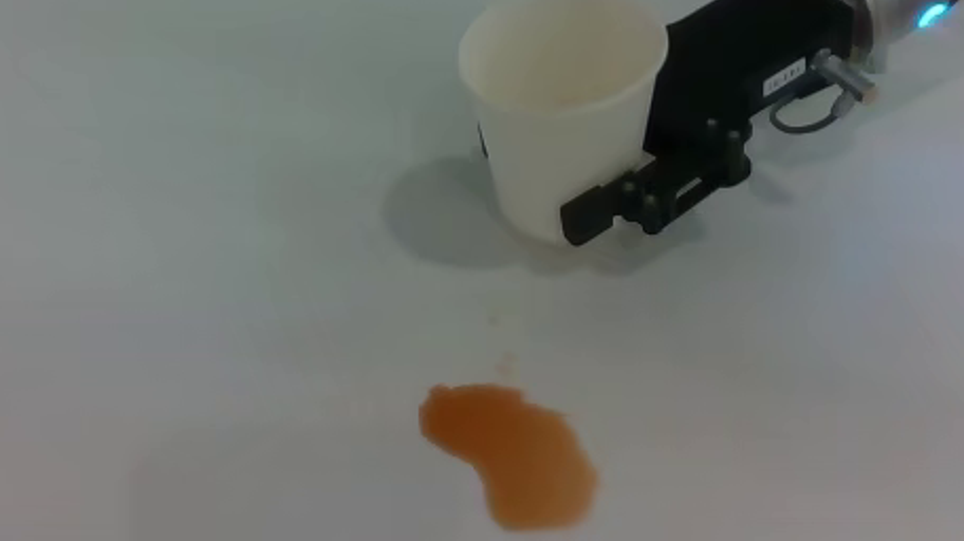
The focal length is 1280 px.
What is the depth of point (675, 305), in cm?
50.1
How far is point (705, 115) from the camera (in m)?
0.499
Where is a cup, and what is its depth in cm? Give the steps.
Position in the image: (563, 113)
Edges: (480, 136), (654, 83)
Size in pixels = sqrt((654 - 480)^2 + (136 - 83)^2) = 182 px
Real size: about 6.9 cm
Depth = focal length * real size / size in pixels = 1280 * 6.9 / 182 = 48.5 cm
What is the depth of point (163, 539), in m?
0.407
